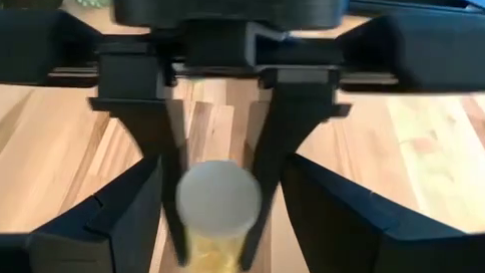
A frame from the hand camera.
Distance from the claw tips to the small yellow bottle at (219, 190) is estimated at 0.9 centimeters.
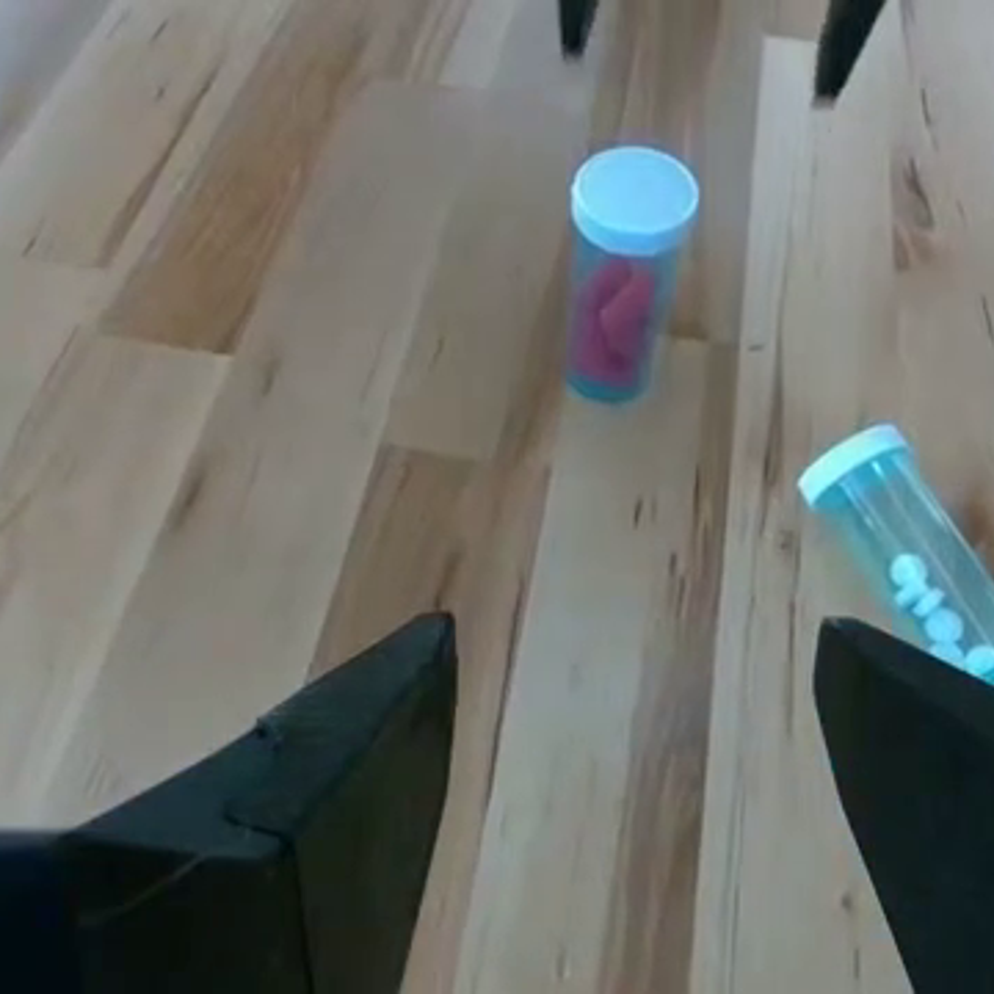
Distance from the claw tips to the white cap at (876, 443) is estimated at 11.3 centimeters.
